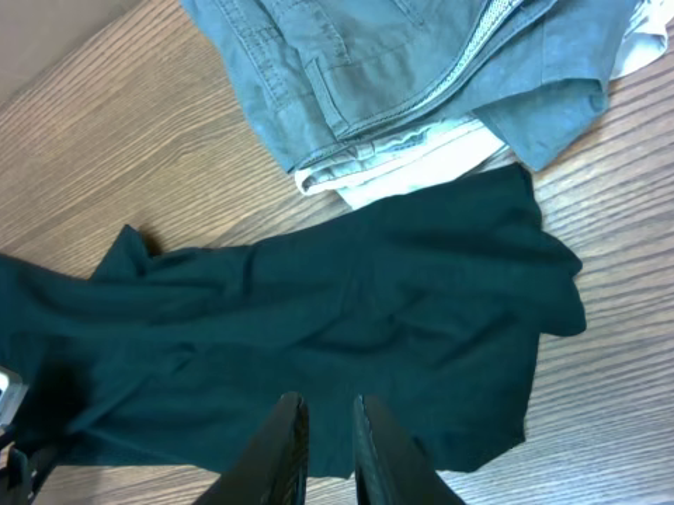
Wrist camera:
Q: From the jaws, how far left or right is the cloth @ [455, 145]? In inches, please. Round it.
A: Right by 3 in
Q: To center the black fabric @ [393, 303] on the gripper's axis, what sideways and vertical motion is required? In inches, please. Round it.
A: Right by 2 in, down by 4 in
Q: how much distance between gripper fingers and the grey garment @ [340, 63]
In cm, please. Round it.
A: 23 cm
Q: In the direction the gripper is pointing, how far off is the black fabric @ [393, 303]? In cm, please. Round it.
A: 22 cm
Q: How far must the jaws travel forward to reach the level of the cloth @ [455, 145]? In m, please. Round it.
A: 0.25 m
